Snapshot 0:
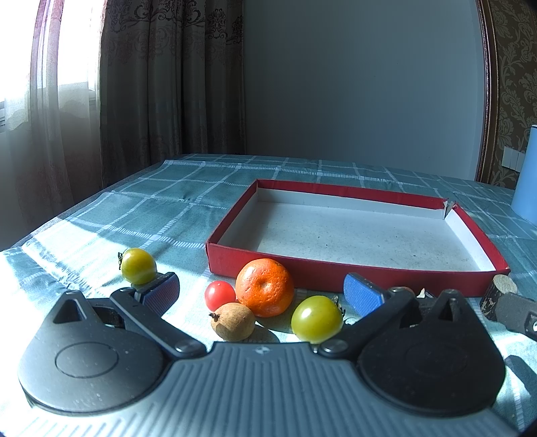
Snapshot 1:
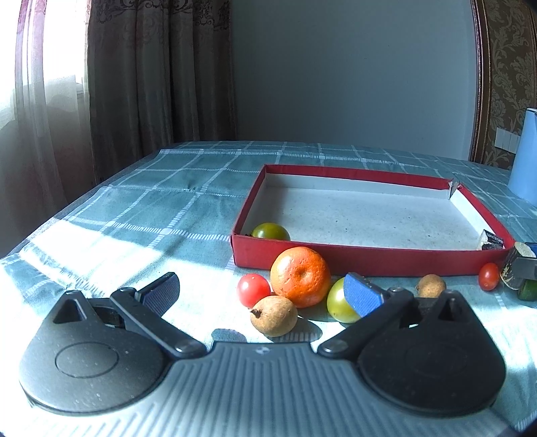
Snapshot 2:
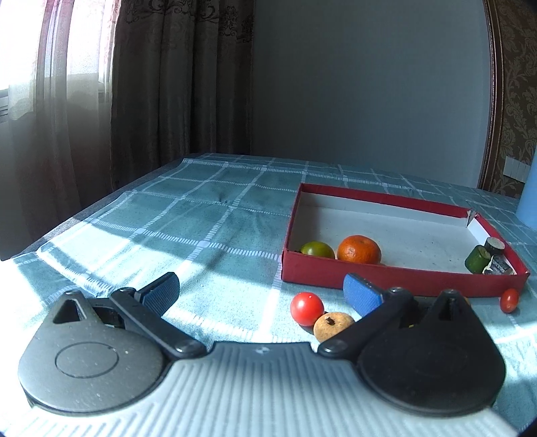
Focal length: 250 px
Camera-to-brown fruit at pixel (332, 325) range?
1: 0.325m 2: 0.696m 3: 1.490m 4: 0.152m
4
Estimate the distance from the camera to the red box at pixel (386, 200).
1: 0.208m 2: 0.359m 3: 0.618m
2
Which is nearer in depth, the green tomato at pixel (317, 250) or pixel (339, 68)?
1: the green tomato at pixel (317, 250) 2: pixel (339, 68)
1
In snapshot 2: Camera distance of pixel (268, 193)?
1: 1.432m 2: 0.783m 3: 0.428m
3
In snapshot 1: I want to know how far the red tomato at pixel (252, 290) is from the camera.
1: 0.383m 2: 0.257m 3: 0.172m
3
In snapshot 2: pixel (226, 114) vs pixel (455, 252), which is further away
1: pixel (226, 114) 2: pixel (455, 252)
1
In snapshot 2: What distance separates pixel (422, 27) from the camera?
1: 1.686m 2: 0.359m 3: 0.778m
3
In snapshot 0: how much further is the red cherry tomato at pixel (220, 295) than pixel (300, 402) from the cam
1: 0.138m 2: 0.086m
1
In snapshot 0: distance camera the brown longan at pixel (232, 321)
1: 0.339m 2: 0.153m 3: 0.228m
2
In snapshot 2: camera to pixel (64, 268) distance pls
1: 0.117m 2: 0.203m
2
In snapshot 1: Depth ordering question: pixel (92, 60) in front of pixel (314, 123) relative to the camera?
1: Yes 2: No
1
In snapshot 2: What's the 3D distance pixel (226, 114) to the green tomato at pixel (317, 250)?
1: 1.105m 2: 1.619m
1
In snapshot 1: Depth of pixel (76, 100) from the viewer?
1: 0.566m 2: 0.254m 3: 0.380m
1
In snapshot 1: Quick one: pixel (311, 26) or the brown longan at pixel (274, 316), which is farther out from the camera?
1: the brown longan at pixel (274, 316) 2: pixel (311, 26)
2
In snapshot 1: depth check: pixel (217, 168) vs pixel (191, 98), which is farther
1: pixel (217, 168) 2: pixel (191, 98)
2
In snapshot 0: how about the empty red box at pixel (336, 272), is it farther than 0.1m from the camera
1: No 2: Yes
2
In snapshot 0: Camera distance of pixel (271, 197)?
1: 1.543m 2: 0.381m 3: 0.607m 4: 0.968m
2
